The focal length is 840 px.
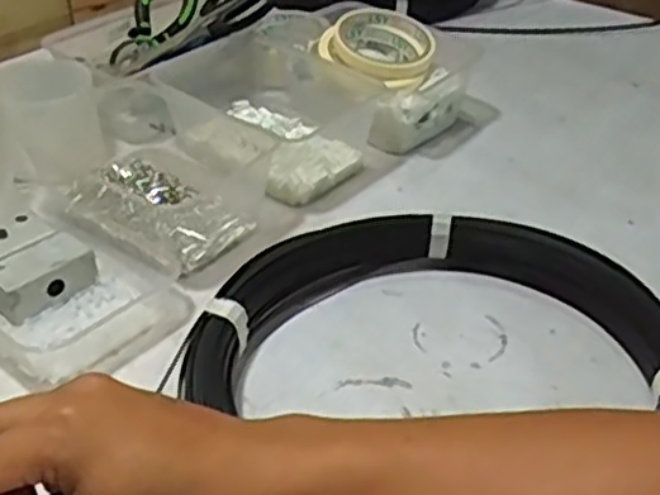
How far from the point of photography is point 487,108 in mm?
788

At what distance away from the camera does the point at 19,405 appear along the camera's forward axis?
35.7cm

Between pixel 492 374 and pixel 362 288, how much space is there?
116mm

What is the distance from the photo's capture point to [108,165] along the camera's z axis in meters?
0.70

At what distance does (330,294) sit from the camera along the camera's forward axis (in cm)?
57.0

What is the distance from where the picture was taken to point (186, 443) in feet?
1.12

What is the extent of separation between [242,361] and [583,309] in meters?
0.22

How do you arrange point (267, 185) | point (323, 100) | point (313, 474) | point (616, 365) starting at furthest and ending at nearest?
point (323, 100), point (267, 185), point (616, 365), point (313, 474)

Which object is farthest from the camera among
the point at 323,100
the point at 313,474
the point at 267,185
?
the point at 323,100

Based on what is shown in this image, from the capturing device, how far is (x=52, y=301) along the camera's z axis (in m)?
0.55

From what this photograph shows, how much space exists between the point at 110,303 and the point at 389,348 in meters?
0.19

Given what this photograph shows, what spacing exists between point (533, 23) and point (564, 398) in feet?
2.01

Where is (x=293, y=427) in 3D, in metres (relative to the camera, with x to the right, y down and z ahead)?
(-0.016, 0.077, 0.361)

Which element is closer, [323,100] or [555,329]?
[555,329]

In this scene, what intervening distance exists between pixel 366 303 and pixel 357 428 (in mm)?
209

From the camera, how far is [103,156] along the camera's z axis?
0.70 meters

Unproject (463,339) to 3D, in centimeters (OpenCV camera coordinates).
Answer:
(8.5, 5.9, 53.1)

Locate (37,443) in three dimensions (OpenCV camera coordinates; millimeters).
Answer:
(-112, 75, 326)

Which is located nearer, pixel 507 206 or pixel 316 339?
pixel 316 339

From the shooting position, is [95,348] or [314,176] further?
[314,176]

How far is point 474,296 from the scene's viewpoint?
0.57 m

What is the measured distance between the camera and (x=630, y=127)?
77.5 cm

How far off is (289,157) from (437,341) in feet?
0.67
